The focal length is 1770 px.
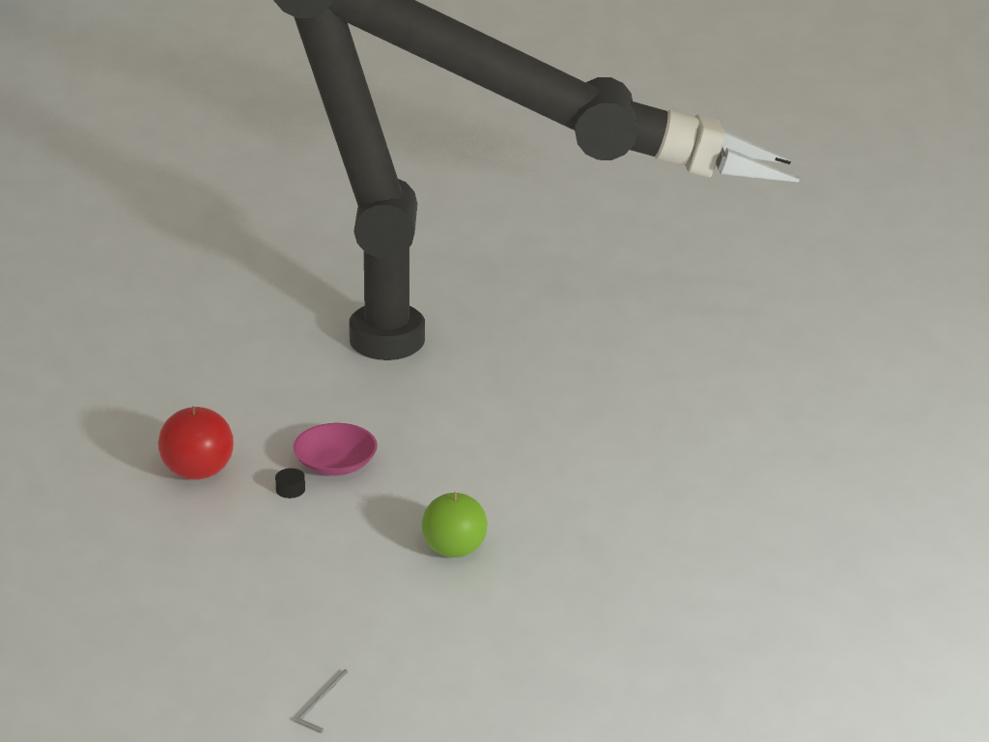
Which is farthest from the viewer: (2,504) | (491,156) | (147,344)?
(491,156)

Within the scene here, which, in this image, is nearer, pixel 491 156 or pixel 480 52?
pixel 480 52

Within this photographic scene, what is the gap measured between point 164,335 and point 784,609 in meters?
0.898

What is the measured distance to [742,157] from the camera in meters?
2.090

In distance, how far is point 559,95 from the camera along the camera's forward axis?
2075 mm

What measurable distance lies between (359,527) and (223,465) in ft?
0.583

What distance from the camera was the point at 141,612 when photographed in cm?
180.7

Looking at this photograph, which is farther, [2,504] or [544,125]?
[544,125]

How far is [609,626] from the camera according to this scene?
1806 mm

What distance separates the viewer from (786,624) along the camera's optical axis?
1.815 m

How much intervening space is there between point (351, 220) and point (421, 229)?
0.106 meters

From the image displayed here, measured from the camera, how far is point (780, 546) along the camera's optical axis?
6.326ft

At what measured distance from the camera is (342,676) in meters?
1.727

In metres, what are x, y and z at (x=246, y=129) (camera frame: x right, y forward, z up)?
(-0.396, 2.833, 0.386)

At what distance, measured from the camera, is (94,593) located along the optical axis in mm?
1830

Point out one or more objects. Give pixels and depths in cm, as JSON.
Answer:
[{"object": "bowl", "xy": [335, 448], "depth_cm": 206.0}]

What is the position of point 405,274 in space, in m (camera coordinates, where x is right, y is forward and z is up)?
(-0.111, 2.209, 0.120)

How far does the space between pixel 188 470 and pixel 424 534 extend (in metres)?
0.288
